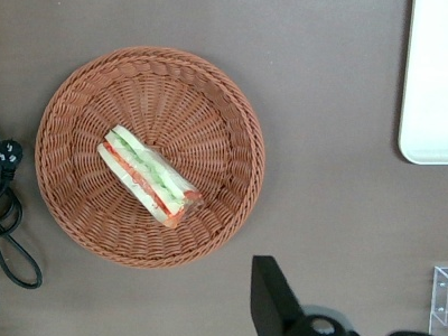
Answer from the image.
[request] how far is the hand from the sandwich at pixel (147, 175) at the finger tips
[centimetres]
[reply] About 35.4cm.
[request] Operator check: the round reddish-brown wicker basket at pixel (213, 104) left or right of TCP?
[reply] Easy: right.
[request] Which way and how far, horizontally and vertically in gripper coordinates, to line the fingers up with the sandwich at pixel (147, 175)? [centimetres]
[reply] The gripper should go 0.1cm to the left and 6.9cm down.
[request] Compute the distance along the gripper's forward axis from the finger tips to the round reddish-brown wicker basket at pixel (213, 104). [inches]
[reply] Approximately 16.5in.
